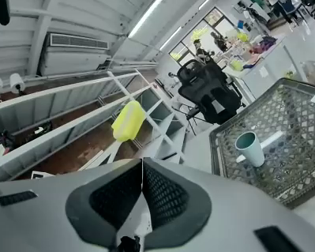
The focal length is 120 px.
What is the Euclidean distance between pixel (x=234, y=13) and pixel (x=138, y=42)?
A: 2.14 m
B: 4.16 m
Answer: B
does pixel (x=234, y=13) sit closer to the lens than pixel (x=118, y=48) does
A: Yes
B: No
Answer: B
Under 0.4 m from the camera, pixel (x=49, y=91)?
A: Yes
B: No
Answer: B
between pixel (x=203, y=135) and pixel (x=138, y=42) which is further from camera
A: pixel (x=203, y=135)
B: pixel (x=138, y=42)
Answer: B
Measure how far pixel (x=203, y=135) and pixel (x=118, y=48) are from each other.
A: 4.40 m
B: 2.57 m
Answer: B
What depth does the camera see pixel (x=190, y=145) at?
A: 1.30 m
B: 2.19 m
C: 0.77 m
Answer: B
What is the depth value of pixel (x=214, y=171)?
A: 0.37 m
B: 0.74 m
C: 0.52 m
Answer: C
